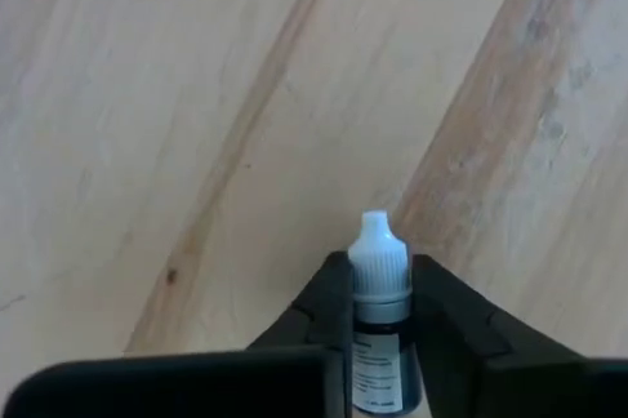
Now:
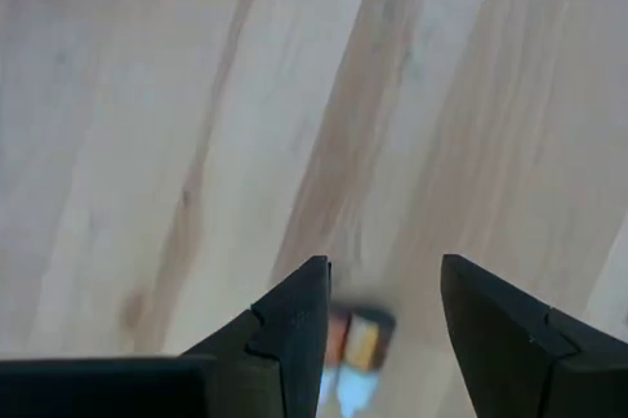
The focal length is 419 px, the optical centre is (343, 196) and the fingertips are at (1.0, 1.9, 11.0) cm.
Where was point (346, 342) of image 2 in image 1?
out of view
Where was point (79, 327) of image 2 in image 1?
out of view
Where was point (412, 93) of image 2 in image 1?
[544, 159]
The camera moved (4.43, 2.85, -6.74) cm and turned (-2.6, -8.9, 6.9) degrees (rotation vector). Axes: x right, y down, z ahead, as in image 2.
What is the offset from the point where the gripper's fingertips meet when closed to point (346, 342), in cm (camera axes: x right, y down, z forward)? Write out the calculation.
In image 1: out of view, so can't triangulate
Depth ≈ 17.3 cm
Right of the camera = (x - centre x) · depth / focal length = (346 - 343) · 17.3 / 419 = 0.1 cm
Down from the camera = (y - centre y) · depth / focal length = (342 - 196) · 17.3 / 419 = 6.0 cm
Offset = (right, down, depth) - fingertips = (0.1, 6.0, 17.3) - (1.0, 1.9, 11.0) = (-0.9, 4.1, 6.3) cm
Between the fingers? no
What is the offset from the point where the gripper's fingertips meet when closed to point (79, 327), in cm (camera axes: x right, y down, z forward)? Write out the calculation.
In image 1: out of view, so can't triangulate
Depth ≈ 18.7 cm
Right of the camera ≈ -12.0 cm
Down from the camera ≈ 5.9 cm
Offset = (right, down, depth) - fingertips = (-12.0, 5.9, 18.7) - (1.0, 1.9, 11.0) = (-13.0, 4.0, 7.7) cm
Between the fingers? no
